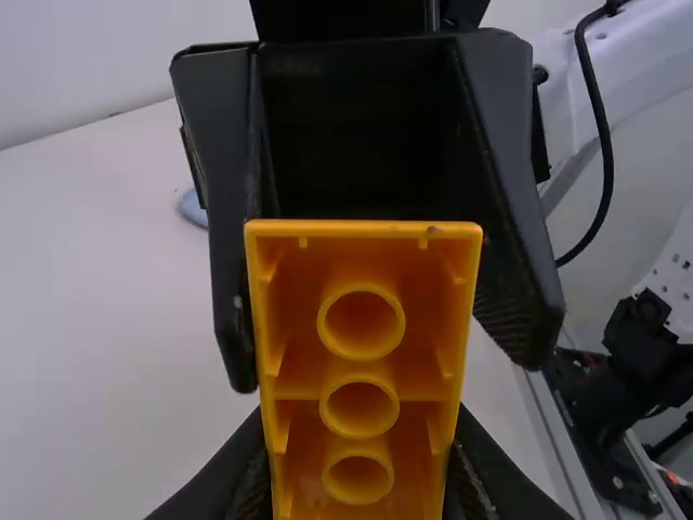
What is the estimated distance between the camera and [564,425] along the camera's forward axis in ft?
1.532

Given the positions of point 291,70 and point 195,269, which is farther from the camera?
point 195,269

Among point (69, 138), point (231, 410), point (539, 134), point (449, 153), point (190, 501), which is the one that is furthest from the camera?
point (69, 138)

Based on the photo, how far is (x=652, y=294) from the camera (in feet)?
1.279

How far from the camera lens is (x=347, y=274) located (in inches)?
2.54

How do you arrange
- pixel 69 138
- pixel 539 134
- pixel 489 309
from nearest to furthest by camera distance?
pixel 489 309 → pixel 539 134 → pixel 69 138

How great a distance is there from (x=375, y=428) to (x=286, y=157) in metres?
0.082

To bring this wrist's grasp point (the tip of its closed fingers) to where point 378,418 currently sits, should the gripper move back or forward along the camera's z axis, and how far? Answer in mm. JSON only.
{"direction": "back", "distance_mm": 22}

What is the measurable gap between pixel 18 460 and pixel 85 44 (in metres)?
0.515

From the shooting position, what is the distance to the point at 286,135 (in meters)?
0.120

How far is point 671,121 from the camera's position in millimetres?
1074

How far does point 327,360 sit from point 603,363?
0.482 metres

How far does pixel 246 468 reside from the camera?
2.46 inches

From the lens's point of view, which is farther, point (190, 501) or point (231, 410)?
point (231, 410)

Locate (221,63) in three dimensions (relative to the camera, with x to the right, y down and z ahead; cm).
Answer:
(-3.1, -4.7, 9.8)

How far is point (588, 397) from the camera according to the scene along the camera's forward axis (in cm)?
45.6

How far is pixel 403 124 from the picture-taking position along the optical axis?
0.402 ft

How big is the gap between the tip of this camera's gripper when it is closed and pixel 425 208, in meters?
0.071

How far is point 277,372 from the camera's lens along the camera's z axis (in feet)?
0.221

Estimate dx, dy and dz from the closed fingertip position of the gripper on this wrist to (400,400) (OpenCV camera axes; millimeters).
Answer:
(7, -12, -24)

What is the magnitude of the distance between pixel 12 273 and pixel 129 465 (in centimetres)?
19.5

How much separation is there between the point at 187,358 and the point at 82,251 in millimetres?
152

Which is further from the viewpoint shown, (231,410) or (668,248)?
(668,248)

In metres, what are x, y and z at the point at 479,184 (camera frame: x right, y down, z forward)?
(0.024, -0.015, 0.081)

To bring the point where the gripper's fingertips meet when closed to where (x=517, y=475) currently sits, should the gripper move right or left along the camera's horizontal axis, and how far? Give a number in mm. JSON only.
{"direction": "right", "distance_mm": 23}

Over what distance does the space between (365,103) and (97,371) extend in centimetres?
29.4

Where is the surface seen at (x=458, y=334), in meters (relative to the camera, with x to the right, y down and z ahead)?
(0.016, 0.011, 0.065)
